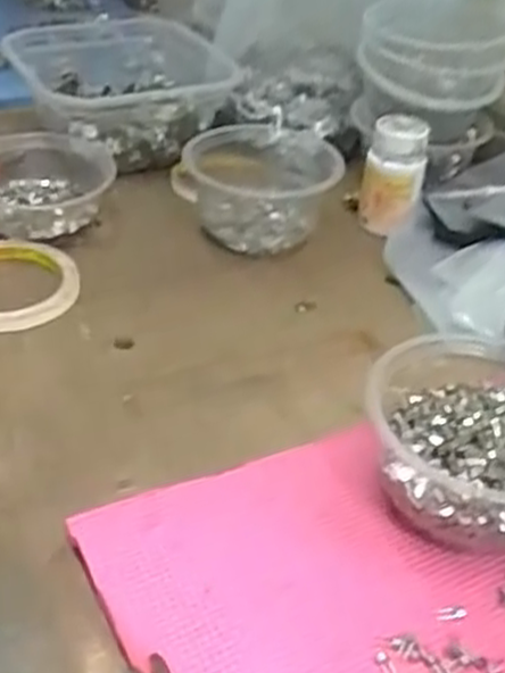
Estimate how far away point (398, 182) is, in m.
0.650
